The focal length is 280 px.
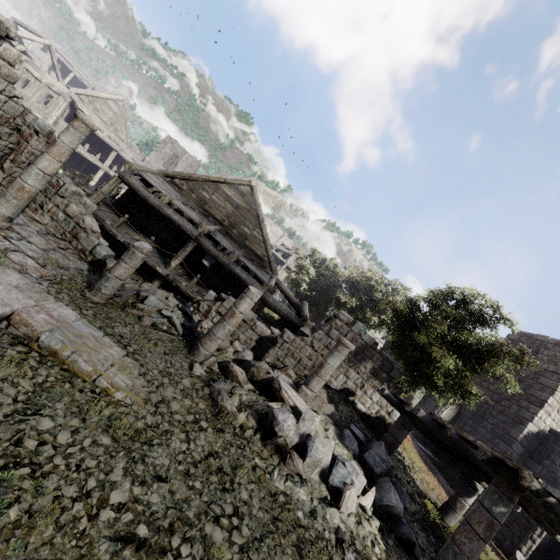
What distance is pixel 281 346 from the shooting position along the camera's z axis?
11.5m

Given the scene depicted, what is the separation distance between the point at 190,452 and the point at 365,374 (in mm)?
8704

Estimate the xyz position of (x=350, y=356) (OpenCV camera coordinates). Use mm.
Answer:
(3003, 3264, 11938)

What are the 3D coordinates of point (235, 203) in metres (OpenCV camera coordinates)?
(-2.47, -4.28, 15.65)

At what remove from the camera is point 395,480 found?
9.66m

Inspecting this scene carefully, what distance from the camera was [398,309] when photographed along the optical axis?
13.7m

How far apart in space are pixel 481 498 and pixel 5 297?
35.2 feet

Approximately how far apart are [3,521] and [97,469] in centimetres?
105

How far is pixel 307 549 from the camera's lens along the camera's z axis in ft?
15.3

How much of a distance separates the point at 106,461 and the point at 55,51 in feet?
178

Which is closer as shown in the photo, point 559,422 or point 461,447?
point 461,447

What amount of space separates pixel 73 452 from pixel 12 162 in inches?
427

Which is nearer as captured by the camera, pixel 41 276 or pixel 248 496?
pixel 248 496

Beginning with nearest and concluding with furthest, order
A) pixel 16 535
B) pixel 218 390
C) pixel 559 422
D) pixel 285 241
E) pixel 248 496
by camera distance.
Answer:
pixel 16 535 → pixel 248 496 → pixel 218 390 → pixel 559 422 → pixel 285 241

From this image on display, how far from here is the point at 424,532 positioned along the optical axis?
8406mm

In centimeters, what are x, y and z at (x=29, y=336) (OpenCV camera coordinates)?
(-467, 105, 521)

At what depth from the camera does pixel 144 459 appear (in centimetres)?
456

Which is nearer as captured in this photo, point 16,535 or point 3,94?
point 16,535

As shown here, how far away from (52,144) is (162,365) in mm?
6864

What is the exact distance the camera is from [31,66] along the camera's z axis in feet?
73.7

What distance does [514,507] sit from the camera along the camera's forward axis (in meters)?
8.98

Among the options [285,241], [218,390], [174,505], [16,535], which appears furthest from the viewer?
[285,241]

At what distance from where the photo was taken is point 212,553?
12.8 feet
